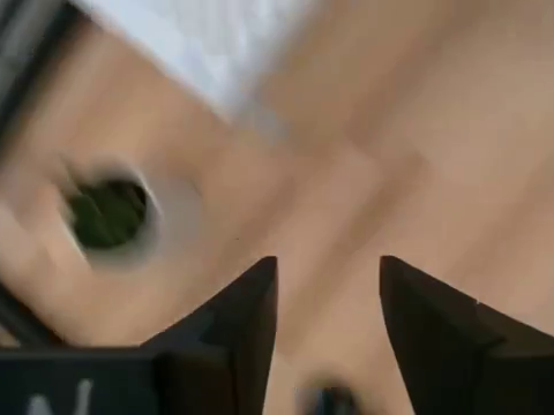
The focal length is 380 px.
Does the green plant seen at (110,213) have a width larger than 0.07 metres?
no
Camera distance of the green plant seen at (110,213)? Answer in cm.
26.4 centimetres
